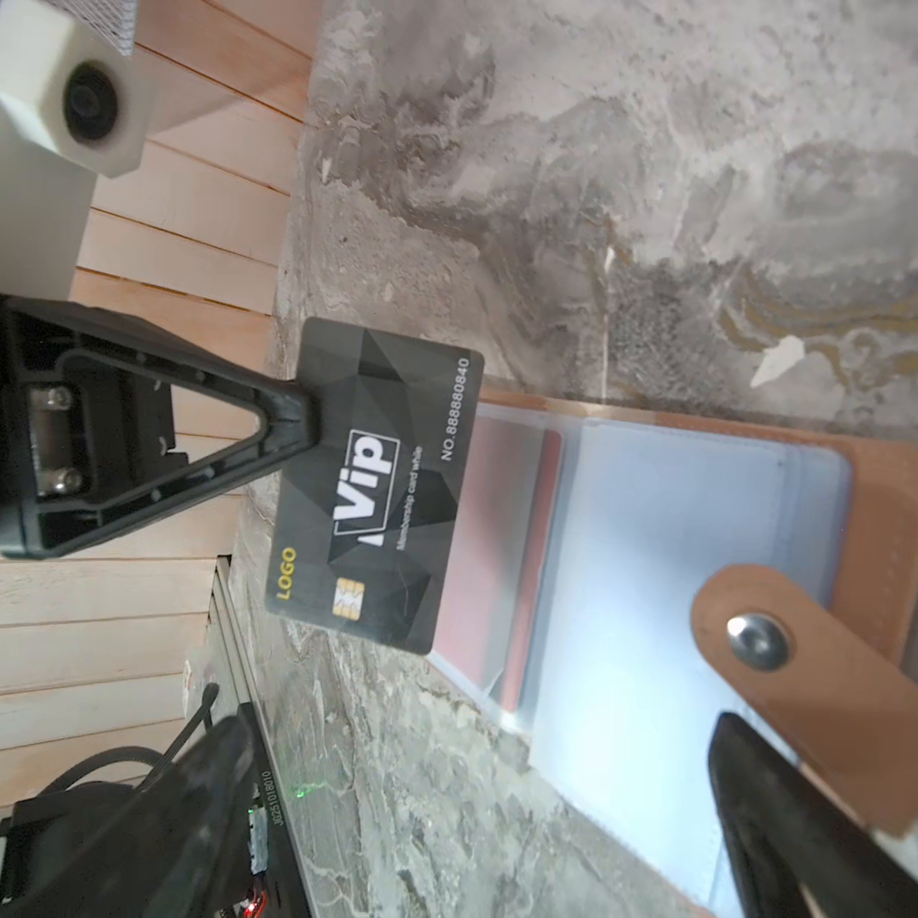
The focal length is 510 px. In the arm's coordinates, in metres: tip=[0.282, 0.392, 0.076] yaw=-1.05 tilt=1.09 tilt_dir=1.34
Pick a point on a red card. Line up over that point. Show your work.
Red card: pixel (496, 525)
Where the gripper would land: (652, 703)
Gap right in the image ≈ -0.058 m
Gap up in the image ≈ 0.042 m
Image right, in the arm's axes = (cos(yaw), sin(yaw)) = (cos(-1.05), sin(-1.05)) = (0.498, -0.867)
Image up, in the arm's axes = (-sin(yaw), cos(yaw)) = (0.867, 0.498)
Move = gap right × image right + gap up × image up = -0.058 × (0.498, -0.867) + 0.042 × (0.867, 0.498) = (0.008, 0.071) m
Target = tip + move = (0.282, 0.392) + (0.008, 0.071) = (0.290, 0.463) m
Length of the move = √(0.008² + 0.071²) = 0.071 m
Already lined up (within 0.02 m)? 0.071 ≥ 0.02, so no
